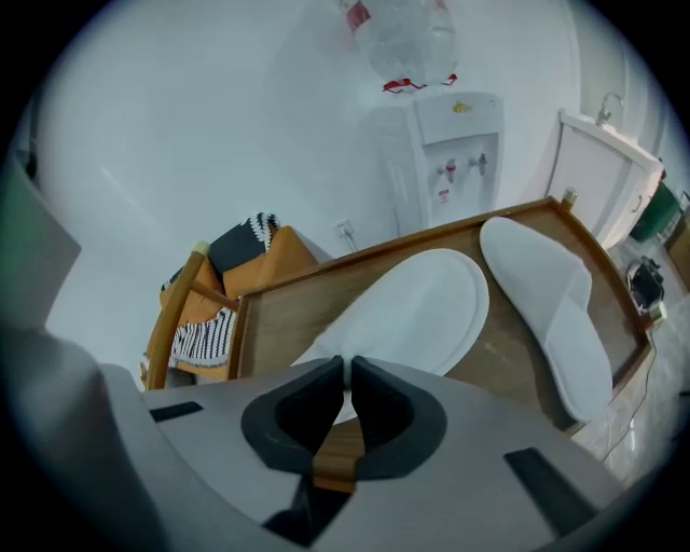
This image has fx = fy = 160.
distance point x=273, y=259 and point x=366, y=169
(in cm) Return JSON.
Answer:
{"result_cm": 52.2}
Tell which is farther away: point x=390, y=207 or point x=273, y=259. Return JSON.
Answer:
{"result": "point x=390, y=207"}
Now determine: point x=447, y=211 or point x=206, y=364, which is farther from the camera? Return JSON.
Answer:
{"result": "point x=206, y=364"}
